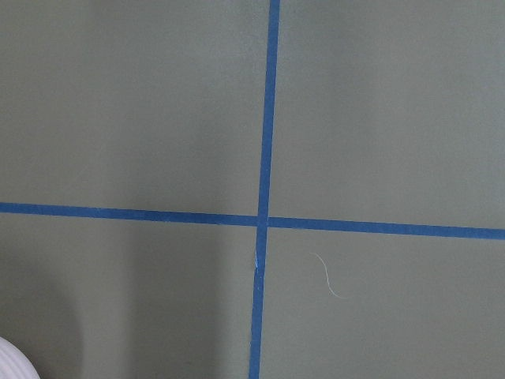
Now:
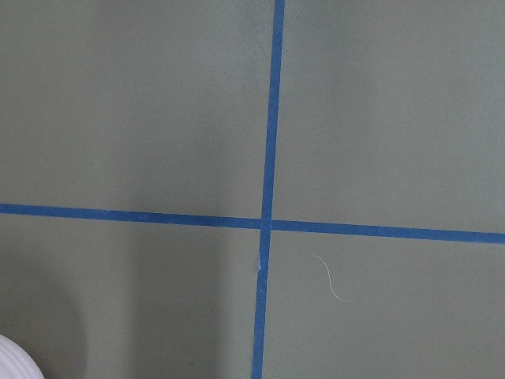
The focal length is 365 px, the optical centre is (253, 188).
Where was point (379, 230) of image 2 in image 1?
[377, 226]
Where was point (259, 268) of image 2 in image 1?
[256, 265]
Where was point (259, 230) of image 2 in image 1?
[255, 228]
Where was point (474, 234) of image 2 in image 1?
[473, 230]
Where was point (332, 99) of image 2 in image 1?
[329, 95]
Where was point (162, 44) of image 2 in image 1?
[156, 40]
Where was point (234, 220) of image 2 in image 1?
[231, 218]
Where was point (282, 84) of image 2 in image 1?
[278, 80]
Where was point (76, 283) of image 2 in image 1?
[72, 281]
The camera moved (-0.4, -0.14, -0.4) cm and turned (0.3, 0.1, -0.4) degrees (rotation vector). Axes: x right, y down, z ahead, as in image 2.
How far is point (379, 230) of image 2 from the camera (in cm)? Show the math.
Match in image 1: (377, 226)
Lens distortion: small
With the camera's turn undone = (377, 226) rotated by (-0.3, -0.1, 0.4) degrees = (376, 229)
Disparity in x = 376 − 379 = -3 px, too small to triangulate
Estimated depth ≈ 35.6 cm
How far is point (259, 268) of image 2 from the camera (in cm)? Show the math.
Match in image 1: (256, 265)
Lens distortion: small
With the camera's turn undone = (256, 265) rotated by (-0.3, -0.1, 0.4) degrees = (255, 267)
Disparity in x = 255 − 259 = -4 px, too small to triangulate
Estimated depth ≈ 35.6 cm
